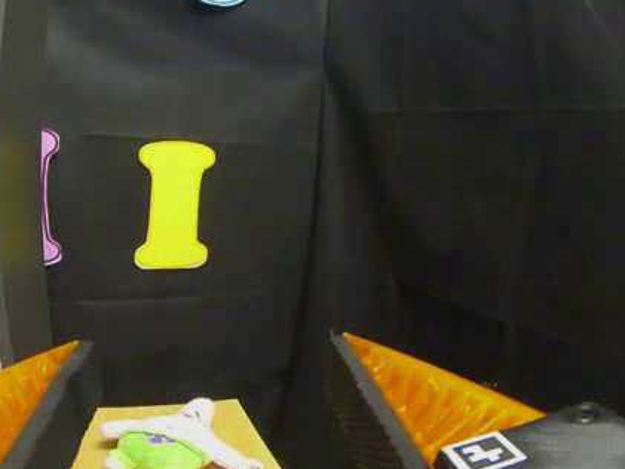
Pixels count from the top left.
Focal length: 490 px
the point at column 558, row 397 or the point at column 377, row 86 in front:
point at column 558, row 397
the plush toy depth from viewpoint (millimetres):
289
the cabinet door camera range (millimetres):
no cabinet door visible
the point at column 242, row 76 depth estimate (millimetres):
484
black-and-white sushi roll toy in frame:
no
